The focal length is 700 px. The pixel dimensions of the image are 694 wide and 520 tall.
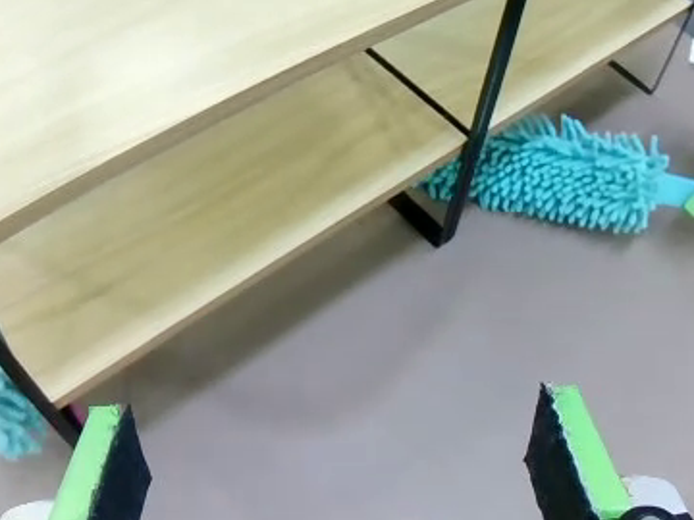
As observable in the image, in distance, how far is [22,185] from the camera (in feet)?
1.00

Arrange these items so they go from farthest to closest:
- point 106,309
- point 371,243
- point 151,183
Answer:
point 371,243 > point 151,183 > point 106,309

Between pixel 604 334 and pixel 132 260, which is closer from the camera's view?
pixel 132 260

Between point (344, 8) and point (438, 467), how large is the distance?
1.301ft

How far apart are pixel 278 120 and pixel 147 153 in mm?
260

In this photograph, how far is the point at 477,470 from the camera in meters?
0.59

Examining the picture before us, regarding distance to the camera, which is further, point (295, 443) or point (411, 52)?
point (411, 52)

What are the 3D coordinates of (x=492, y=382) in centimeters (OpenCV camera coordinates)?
(13.6, 11.5, 64.1)

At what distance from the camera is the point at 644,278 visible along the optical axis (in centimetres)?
71.5

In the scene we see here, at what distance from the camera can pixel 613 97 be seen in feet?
2.84

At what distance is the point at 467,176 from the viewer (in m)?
0.62

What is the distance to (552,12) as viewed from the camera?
0.70 meters

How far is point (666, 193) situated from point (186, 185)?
485 mm

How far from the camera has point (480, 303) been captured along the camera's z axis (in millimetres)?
687

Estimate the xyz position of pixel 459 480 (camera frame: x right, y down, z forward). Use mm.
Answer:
(99, 194, 590)

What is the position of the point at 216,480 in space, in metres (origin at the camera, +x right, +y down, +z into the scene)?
(-0.111, 0.190, 0.575)

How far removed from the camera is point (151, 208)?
52.5 cm

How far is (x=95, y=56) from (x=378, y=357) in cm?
39.3

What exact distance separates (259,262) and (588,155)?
1.264 ft

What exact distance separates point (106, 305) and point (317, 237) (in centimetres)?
16.2

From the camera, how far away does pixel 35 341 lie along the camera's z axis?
18.04 inches

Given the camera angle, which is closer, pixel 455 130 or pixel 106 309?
pixel 106 309

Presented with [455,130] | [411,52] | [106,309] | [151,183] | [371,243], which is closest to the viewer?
[106,309]
